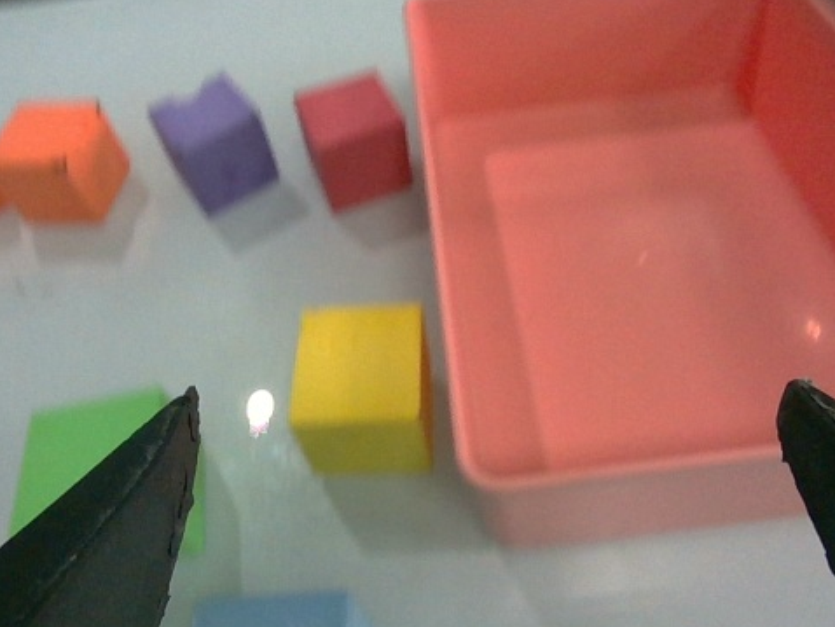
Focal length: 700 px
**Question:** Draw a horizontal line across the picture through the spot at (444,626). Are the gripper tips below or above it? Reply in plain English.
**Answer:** In the picture, the gripper tips are above the spot at (444,626).

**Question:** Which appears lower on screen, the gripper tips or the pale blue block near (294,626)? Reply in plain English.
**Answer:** In the shot, the pale blue block near (294,626) appears lower than the gripper tips.

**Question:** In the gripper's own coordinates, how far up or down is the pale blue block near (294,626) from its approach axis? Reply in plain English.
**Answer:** Shift 19.7 centimetres down.

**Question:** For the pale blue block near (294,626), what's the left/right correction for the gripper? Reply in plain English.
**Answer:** Estimate: 5.1 centimetres left.

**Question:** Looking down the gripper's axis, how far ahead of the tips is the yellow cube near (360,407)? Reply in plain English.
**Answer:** 17.0 centimetres.

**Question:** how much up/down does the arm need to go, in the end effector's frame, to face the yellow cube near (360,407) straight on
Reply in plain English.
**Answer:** Shift 15.8 centimetres down to line up.

